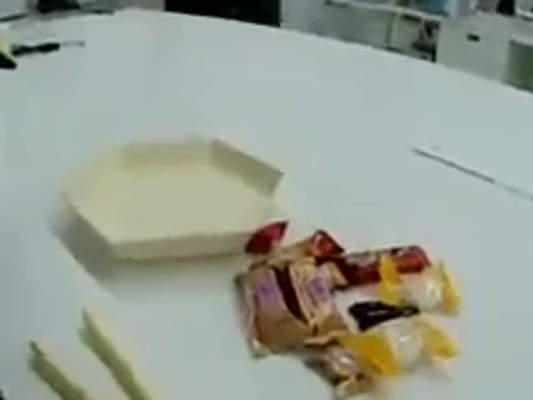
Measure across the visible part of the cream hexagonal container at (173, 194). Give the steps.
True size ≈ 21.2 cm
Edges: (65, 200), (276, 200)
Size in pixels = 276 − 65 = 211 px
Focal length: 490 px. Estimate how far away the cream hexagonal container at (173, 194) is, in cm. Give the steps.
Depth = focal length × true size / size in pixels = 490 × 21.2 / 211 = 49.2 cm
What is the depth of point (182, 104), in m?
0.778
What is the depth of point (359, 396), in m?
0.290
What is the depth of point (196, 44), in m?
1.233
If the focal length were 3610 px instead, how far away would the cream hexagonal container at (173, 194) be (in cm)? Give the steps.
Depth = focal length × true size / size in pixels = 3610 × 21.2 / 211 = 362.7 cm
